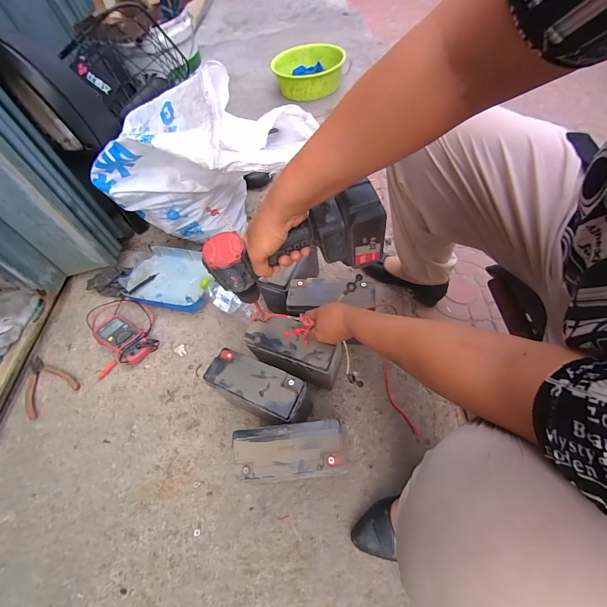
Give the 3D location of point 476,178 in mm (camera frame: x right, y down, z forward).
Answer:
(237, -171, 405)

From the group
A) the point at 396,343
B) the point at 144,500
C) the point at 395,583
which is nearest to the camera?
the point at 396,343

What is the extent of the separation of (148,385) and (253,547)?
0.41 metres

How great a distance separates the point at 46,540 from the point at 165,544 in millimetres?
220

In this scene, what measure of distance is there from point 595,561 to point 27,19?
4.560 ft

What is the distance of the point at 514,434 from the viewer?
0.737 ft

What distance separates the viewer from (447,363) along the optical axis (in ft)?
0.93

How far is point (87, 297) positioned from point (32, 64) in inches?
20.68

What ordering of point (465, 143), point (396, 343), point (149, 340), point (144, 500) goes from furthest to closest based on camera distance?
point (149, 340) → point (144, 500) → point (465, 143) → point (396, 343)

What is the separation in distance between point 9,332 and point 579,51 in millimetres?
1110

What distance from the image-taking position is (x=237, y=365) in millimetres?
540

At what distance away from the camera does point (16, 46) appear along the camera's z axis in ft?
1.94

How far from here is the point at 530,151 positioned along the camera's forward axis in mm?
374

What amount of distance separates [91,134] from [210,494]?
0.86 m

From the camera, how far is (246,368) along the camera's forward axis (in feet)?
1.75

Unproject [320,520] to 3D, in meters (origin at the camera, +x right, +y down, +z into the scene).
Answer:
(0.032, 0.397, 0.542)

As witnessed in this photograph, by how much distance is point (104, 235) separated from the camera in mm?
820

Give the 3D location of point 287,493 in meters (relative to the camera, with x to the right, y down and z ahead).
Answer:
(-0.031, 0.369, 0.574)

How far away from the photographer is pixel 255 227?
37.3 cm

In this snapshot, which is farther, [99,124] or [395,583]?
[99,124]

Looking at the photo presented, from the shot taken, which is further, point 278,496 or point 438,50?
point 278,496

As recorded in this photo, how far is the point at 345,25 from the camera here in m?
1.98
